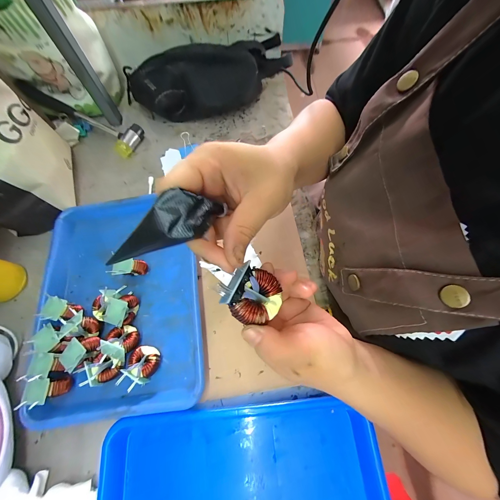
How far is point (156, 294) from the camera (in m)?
0.322
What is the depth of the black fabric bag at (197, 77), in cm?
47.9
